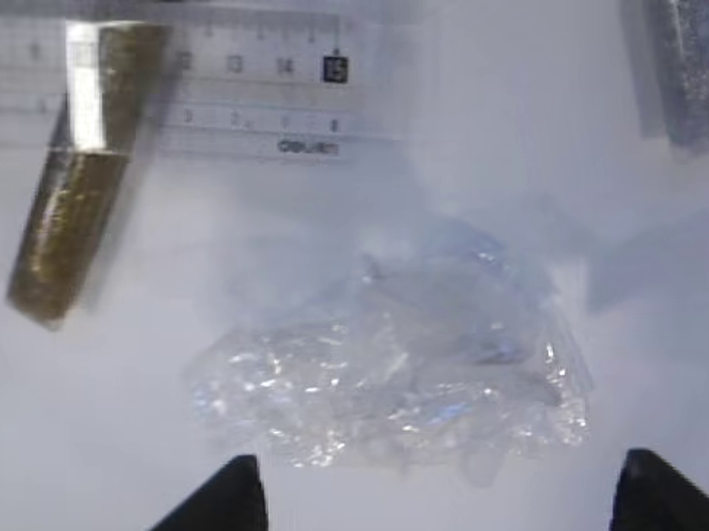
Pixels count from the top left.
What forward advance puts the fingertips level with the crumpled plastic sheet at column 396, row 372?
~60 mm.

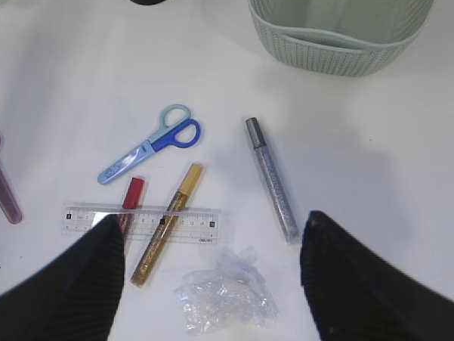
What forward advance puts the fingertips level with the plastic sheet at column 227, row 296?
~159 mm.

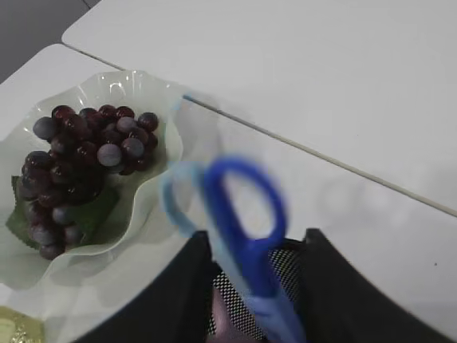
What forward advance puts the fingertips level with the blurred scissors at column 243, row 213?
~168 mm.

